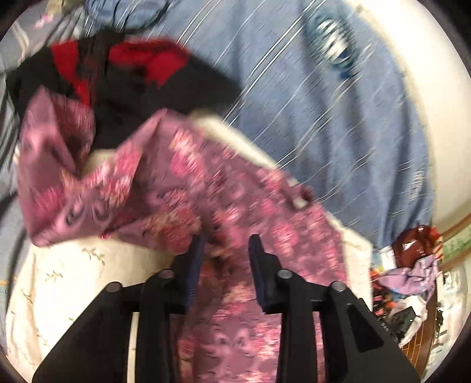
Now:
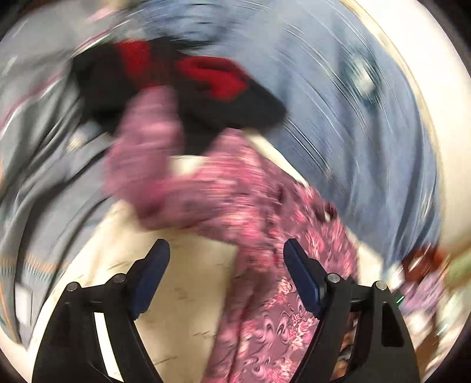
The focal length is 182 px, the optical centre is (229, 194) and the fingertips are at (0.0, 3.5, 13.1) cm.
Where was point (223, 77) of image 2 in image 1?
[157, 58]
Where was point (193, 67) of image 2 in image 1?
[126, 54]
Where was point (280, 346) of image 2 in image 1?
[241, 360]
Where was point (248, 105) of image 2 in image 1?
[187, 83]
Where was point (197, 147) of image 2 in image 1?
[120, 141]
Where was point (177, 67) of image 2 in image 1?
[109, 59]
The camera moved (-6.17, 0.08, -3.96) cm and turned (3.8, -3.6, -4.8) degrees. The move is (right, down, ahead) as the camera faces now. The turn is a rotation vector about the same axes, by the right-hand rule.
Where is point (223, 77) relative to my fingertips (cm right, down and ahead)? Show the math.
Match in image 1: (157, 58)
Lens distortion: too large to triangulate
Depth by eye ≈ 25.3 cm
Right of the camera ≈ -1.0 cm
Down from the camera ≈ -19.0 cm
From the fingertips = (right, down, depth) − fingertips = (-1.0, -19.0, 25.3) − (0.0, 3.5, 13.1) = (-1.0, -22.5, 12.2) cm
Between the fingers? no
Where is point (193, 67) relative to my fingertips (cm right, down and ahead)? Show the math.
Match in image 1: (126, 54)
Lens distortion: too large to triangulate
Depth by eye ≈ 22.3 cm
Right of the camera ≈ -5.4 cm
Down from the camera ≈ -19.1 cm
From the fingertips = (right, down, depth) − fingertips = (-5.4, -19.1, 22.3) − (0.0, 3.5, 13.1) = (-5.4, -22.6, 9.2) cm
Between the fingers? no
